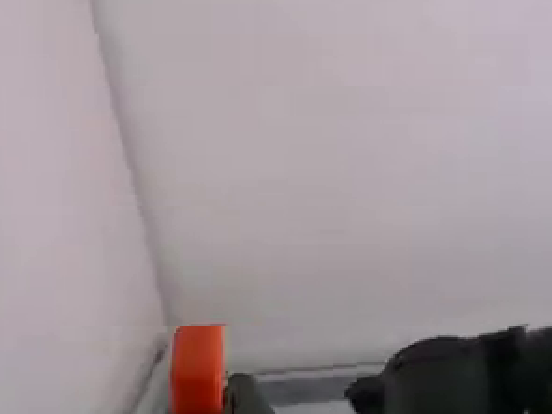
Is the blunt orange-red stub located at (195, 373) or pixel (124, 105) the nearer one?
the blunt orange-red stub located at (195, 373)

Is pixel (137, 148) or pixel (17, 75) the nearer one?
pixel (17, 75)

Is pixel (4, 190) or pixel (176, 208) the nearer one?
pixel (4, 190)

